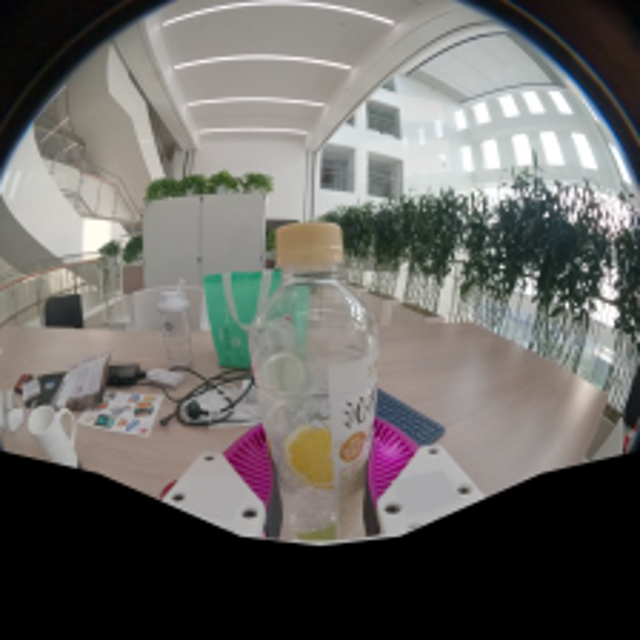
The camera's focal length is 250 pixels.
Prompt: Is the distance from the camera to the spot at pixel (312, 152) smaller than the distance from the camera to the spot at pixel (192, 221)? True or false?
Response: false

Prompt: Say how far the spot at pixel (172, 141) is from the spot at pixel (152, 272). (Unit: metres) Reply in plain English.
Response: The distance is about 6.6 m.

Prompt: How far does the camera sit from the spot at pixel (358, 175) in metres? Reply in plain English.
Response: About 6.5 m.

